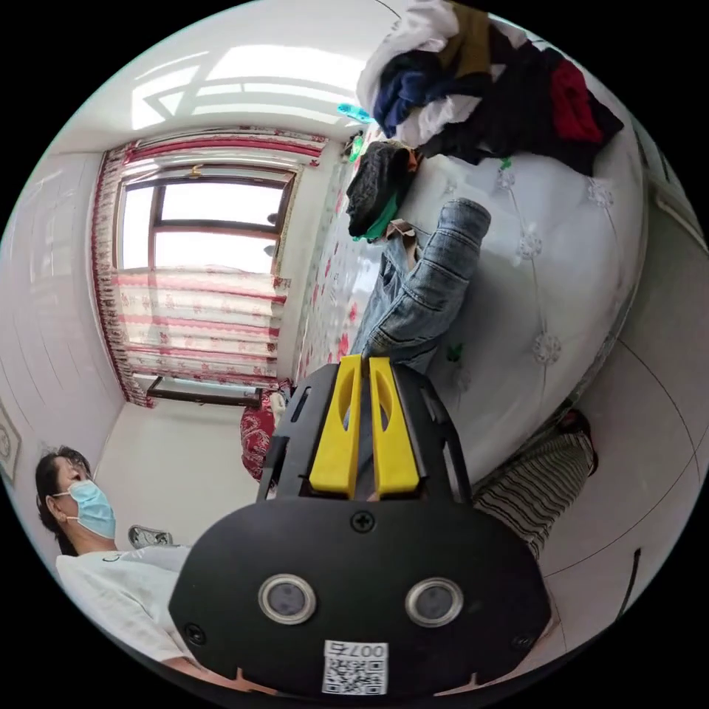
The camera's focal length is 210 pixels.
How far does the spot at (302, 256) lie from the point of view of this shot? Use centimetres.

That's 197.2 centimetres.

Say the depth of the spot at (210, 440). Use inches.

91.3 inches from the camera.

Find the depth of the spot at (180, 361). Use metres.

Roughly 2.143 metres from the viewpoint.

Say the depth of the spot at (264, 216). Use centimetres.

It's roughly 184.7 centimetres from the lens.

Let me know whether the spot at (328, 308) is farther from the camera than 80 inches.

Nope

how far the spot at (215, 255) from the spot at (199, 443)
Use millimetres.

Estimated: 2393 millimetres.

